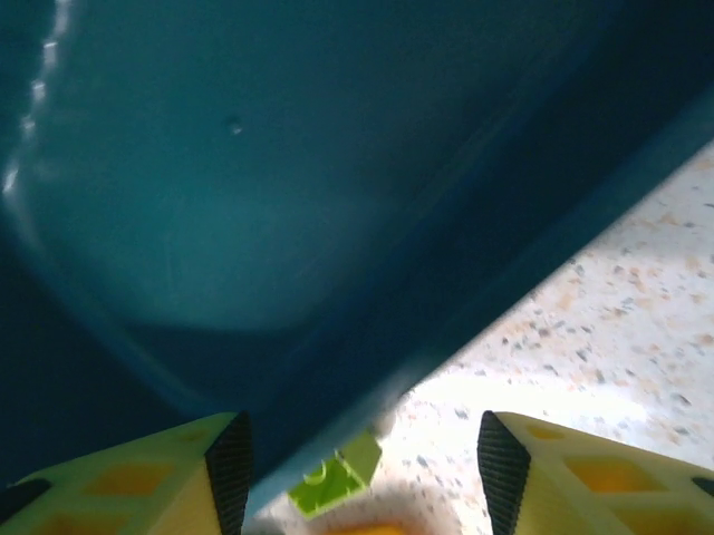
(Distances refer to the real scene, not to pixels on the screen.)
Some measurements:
how far away is pixel (498, 460) from pixel (348, 410)
Round it. Reply in plain English. About 0.03 meters apart.
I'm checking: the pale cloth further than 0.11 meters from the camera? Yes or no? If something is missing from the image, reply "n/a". n/a
Locate the green lego and estimate the distance from the camera (m). If something is missing from the image, reply "n/a". (334, 478), 0.15 meters
